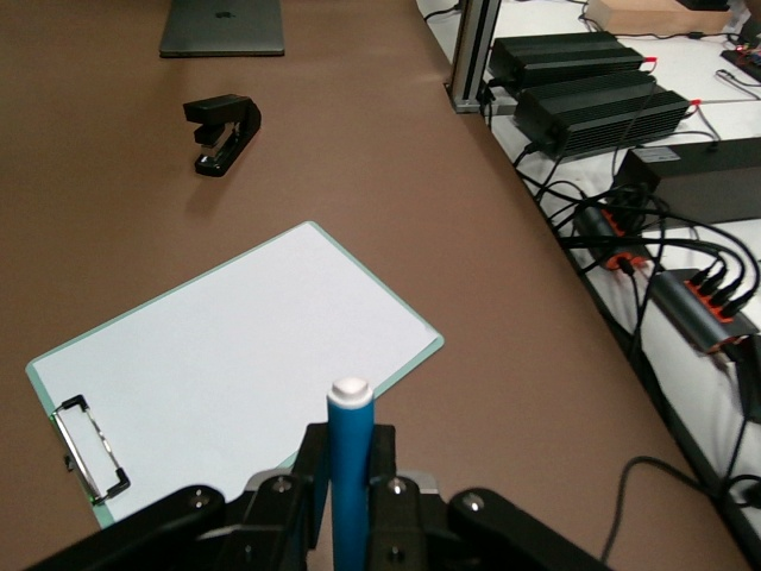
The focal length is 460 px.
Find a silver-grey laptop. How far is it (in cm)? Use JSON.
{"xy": [202, 29], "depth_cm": 84.0}
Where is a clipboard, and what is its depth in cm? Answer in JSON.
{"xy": [205, 383], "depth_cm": 40.0}
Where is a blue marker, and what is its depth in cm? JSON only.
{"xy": [350, 397], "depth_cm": 15.4}
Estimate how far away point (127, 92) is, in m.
0.705
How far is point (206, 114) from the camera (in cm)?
52.9
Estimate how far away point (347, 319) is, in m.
0.455
